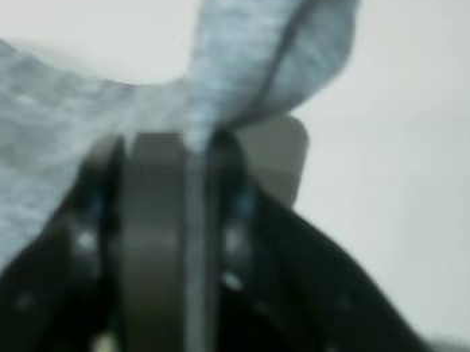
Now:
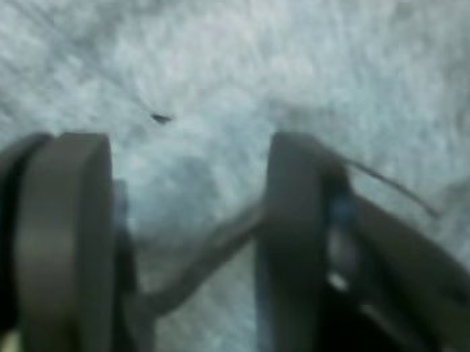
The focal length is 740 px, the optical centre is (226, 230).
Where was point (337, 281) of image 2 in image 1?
on the gripper
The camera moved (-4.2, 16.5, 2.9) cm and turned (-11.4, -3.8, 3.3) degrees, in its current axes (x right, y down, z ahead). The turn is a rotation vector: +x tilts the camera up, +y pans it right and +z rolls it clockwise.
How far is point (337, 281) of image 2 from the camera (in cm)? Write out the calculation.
Same point in image 1: it moves with the camera, so can't triangulate
Depth ≈ 8.5 cm
